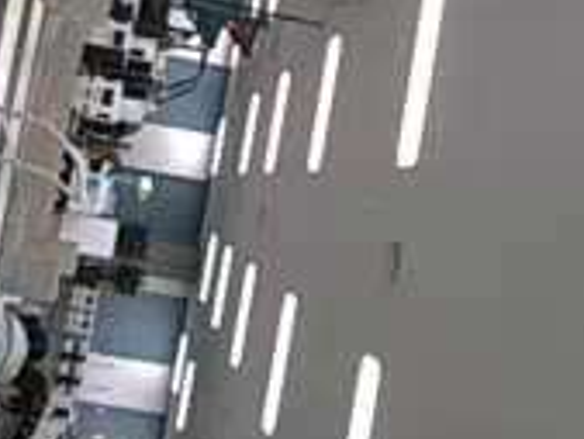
depth of the spot at pixel x=392, y=340 - 4.5 meters
the spot at pixel x=437, y=260 camera depth - 4.1 meters
camera depth of the spot at pixel x=229, y=115 - 11.1 meters
estimated depth of the spot at pixel x=150, y=285 - 11.8 meters
